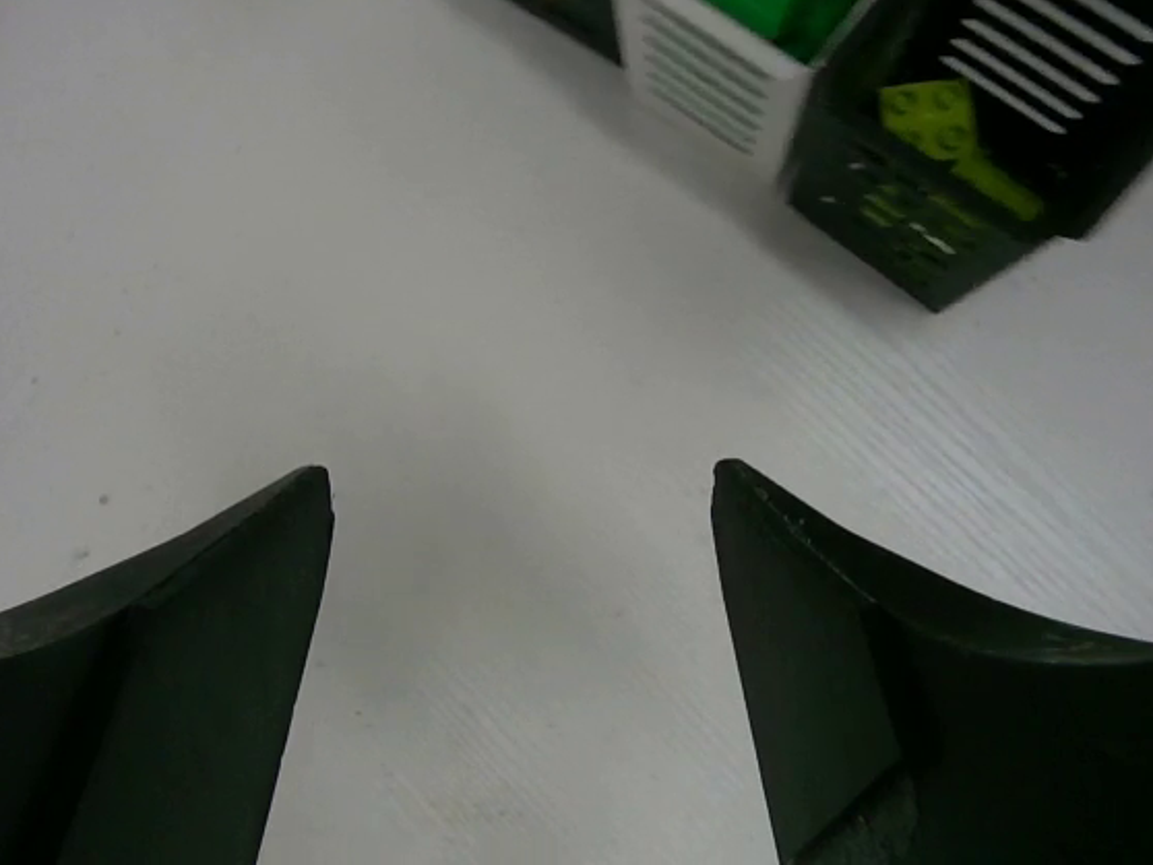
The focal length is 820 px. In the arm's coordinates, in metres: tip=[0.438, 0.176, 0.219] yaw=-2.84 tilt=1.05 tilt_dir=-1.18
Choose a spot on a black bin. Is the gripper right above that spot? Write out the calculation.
Black bin: pixel (1071, 27)
Going straight down, the gripper lands at: (613, 500)
Gap right in the image ≈ 0.154 m
Gap up in the image ≈ 0.141 m
Image right, in the arm's axes = (cos(yaw), sin(yaw)) = (cos(-2.84), sin(-2.84)) = (-0.955, -0.297)
Image up, in the arm's axes = (-sin(yaw), cos(yaw)) = (0.297, -0.955)
Move = gap right × image right + gap up × image up = 0.154 × (-0.955, -0.297) + 0.141 × (0.297, -0.955) = (-0.105, -0.180) m
New position = tip + move = (0.438, 0.176) + (-0.105, -0.180) = (0.333, -0.004) m
Length of the move = √((-0.105)² + (-0.180)²) = 0.208 m
Lined up (within 0.02 m)? 0.208 ≥ 0.02, so no
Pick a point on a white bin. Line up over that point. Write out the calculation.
White bin: pixel (695, 65)
Going straight down, the gripper lands at: (613, 500)
Gap right in the image ≈ 0.038 m
Gap up in the image ≈ 0.143 m
Image right, in the arm's axes = (cos(yaw), sin(yaw)) = (cos(-2.84), sin(-2.84)) = (-0.955, -0.297)
Image up, in the arm's axes = (-sin(yaw), cos(yaw)) = (0.297, -0.955)
Move = gap right × image right + gap up × image up = 0.038 × (-0.955, -0.297) + 0.143 × (0.297, -0.955) = (0.006, -0.148) m
New position = tip + move = (0.438, 0.176) + (0.006, -0.148) = (0.444, 0.028) m
Length of the move = √(0.006² + (-0.148)²) = 0.148 m
Already lined up (within 0.02 m)? 0.148 ≥ 0.02, so no
